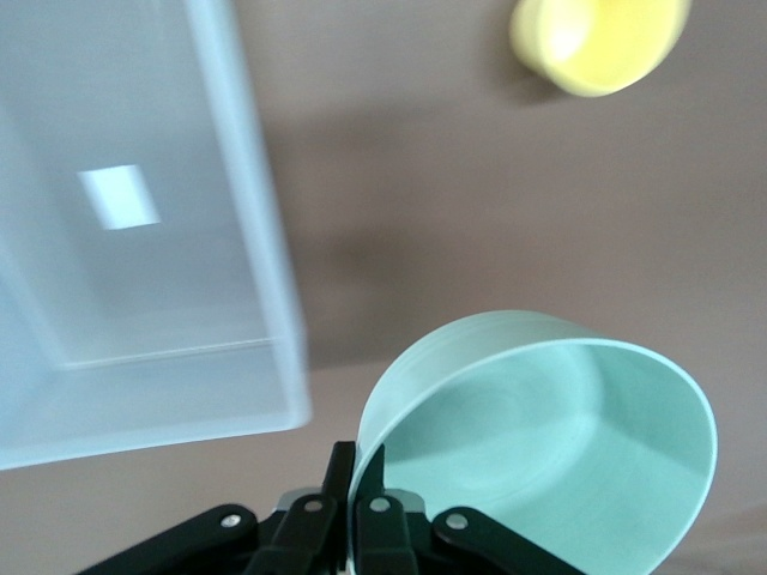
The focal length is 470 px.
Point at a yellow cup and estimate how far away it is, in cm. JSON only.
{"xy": [592, 47], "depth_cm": 31.6}
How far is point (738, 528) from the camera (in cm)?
63.7
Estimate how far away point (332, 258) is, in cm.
38.9
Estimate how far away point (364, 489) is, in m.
0.129
